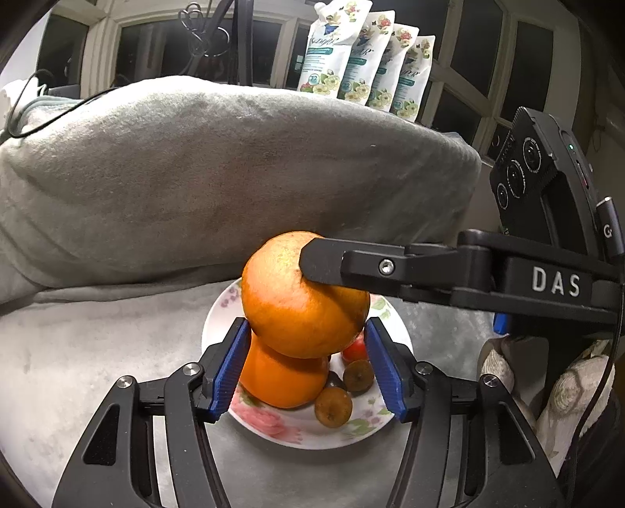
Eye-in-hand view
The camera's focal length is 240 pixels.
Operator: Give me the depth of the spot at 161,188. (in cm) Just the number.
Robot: 15
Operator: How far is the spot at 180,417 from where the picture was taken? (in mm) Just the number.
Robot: 51
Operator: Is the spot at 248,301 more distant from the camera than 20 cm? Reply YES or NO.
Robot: NO
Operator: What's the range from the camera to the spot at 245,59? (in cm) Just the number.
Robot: 20
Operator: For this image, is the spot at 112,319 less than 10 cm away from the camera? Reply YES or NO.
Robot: NO
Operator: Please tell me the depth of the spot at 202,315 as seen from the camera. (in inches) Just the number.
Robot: 8
